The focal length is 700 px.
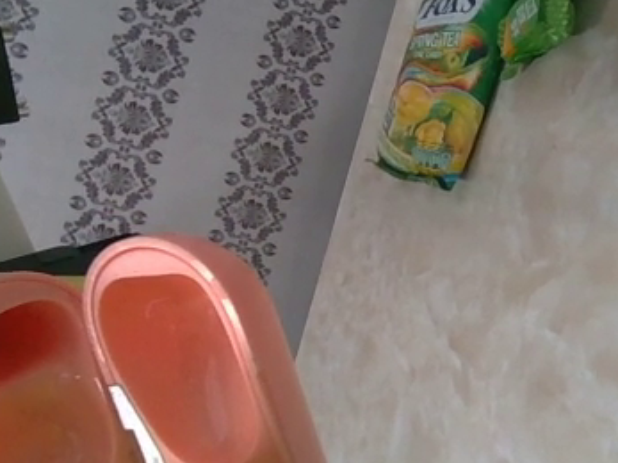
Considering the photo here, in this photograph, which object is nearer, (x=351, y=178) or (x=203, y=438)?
(x=203, y=438)

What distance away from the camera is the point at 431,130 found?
46.1cm

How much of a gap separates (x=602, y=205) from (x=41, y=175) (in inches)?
20.42

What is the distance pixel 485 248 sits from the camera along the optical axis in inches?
15.93

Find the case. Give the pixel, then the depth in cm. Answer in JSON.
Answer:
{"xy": [155, 367], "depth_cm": 9.1}

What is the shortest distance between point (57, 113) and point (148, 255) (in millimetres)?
625

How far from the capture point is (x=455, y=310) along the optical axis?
1.382 feet

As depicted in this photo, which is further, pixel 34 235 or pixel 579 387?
pixel 34 235

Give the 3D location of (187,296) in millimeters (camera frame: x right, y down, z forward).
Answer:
(-15, 8, 87)

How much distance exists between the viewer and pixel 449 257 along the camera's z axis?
443 mm

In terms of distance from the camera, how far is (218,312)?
8.3 cm

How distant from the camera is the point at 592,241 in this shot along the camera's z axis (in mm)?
316

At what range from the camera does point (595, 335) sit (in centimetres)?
29.8

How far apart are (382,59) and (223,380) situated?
0.611 m

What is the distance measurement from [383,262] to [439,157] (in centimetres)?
12.0

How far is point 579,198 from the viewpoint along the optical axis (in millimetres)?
333

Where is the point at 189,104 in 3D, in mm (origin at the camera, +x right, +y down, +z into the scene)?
(-113, -122, 690)

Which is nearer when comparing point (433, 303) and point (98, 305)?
point (98, 305)
